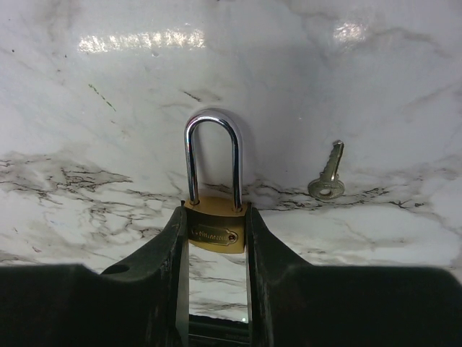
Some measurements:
From the fingertips, the distance to the key comes to 55 mm.
The shackle sits 59 mm from the gripper's fingertips.
Laterally, the brass padlock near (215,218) lies away from the gripper tips by 2 mm left.
